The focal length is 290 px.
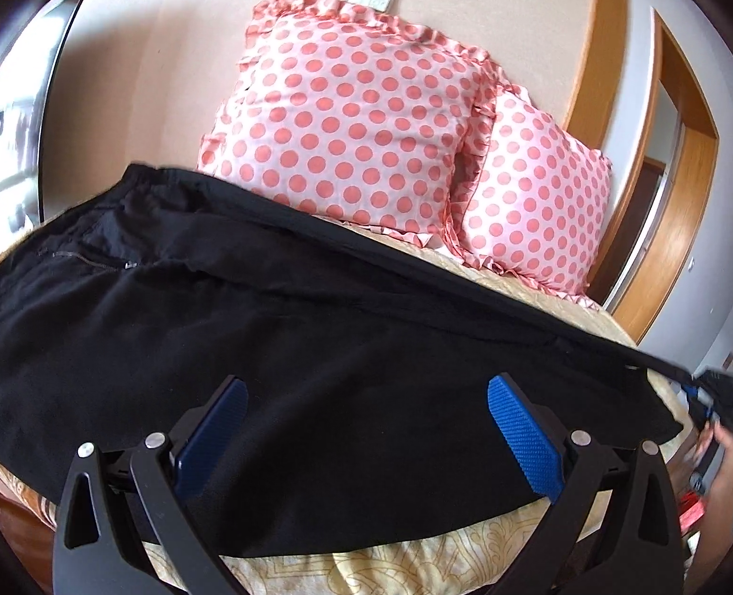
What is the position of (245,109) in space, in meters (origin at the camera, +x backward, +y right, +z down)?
(-0.401, -0.213, -0.329)

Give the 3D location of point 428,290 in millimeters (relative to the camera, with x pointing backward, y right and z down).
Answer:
(-305, 66, -8)

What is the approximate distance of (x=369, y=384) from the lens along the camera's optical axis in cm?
19.6

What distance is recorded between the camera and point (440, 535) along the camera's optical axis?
11.4 centimetres

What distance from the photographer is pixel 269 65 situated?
0.374 meters

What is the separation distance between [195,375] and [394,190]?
1.386 feet

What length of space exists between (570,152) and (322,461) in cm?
72.1

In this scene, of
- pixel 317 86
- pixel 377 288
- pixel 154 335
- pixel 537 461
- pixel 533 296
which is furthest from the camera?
pixel 533 296

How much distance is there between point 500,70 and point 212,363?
74.5cm

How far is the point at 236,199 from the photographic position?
0.359m

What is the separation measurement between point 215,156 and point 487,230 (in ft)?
1.804

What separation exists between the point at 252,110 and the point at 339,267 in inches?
13.70

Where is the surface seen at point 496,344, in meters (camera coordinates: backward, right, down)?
(-0.292, 0.141, 0.051)

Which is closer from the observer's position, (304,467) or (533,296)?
(304,467)

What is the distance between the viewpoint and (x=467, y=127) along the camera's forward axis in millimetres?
479

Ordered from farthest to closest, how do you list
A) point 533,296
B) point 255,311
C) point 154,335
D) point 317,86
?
point 533,296 > point 317,86 > point 255,311 > point 154,335

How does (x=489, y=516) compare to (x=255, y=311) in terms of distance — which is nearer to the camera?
(x=489, y=516)

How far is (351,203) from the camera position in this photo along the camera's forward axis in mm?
466

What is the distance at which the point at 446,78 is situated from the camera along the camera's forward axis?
419 mm

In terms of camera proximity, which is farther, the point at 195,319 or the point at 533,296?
the point at 533,296

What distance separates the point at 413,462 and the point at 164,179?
50.0cm

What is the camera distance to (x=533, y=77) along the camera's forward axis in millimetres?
472

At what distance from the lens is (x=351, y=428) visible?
0.528 feet
